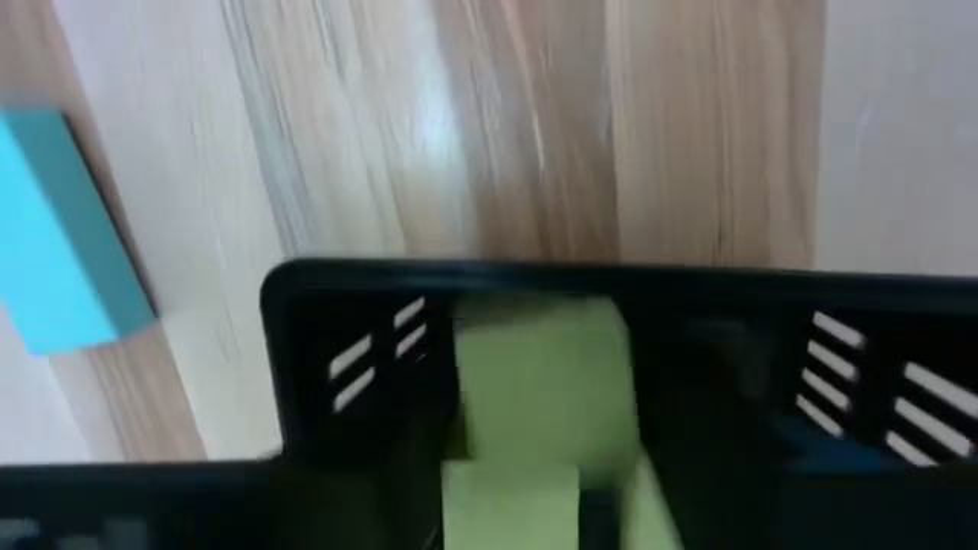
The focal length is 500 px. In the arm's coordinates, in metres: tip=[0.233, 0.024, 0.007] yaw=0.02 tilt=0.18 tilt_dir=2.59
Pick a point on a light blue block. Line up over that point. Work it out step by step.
Light blue block: pixel (72, 297)
Where the gripper would land: (539, 366)
Error right in the picture ≈ -0.122 m
Error up in the picture ≈ 0.009 m
Picture right, in the arm's axes = (cos(yaw), sin(yaw)) = (cos(0.02), sin(0.02)) = (1.000, 0.020)
Picture up, in the arm's axes = (-sin(yaw), cos(yaw)) = (-0.020, 1.000)
Move = error right * picture right + error up * picture up = -0.122 * (1.000, 0.020) + 0.009 * (-0.020, 1.000) = (-0.122, 0.007) m
Goal = tip + move = (0.233, 0.024) + (-0.122, 0.007) = (0.111, 0.031) m
Length of the move = sqrt((-0.122)^2 + 0.007^2) = 0.122 m
Lined up before moving (within 0.02 m)? 0.122 >= 0.02, so no
